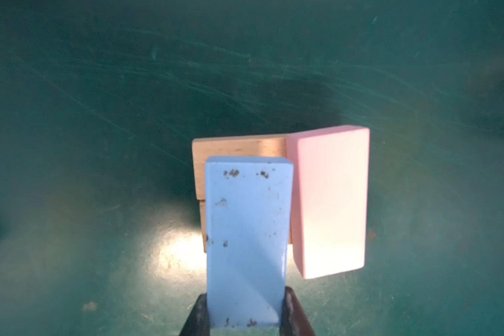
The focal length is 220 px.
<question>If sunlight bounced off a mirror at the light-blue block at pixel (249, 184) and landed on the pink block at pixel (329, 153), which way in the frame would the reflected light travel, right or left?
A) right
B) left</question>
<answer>A) right</answer>
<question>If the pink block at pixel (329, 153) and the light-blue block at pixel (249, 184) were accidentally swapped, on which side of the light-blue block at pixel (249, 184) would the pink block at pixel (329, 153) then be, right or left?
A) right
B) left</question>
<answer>B) left</answer>
